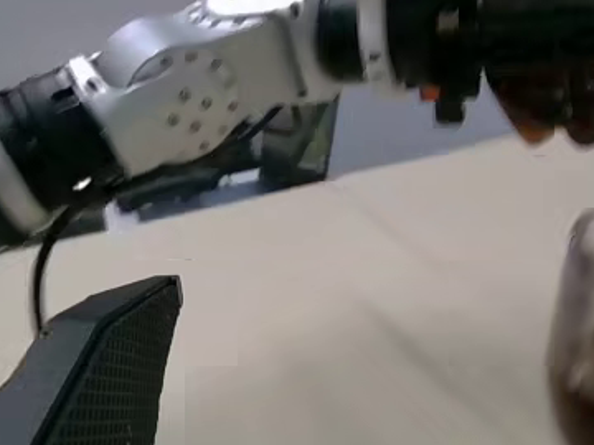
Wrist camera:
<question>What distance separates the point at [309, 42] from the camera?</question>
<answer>12.2 in.</answer>
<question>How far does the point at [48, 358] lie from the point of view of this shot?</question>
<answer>2.8 in.</answer>
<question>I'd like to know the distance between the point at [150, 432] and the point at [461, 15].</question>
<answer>9.3 in.</answer>
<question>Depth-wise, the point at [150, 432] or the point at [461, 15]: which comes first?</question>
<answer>The point at [150, 432].</answer>
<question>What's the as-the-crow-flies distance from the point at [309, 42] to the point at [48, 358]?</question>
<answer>10.2 in.</answer>
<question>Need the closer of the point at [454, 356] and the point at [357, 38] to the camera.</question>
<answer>The point at [357, 38].</answer>
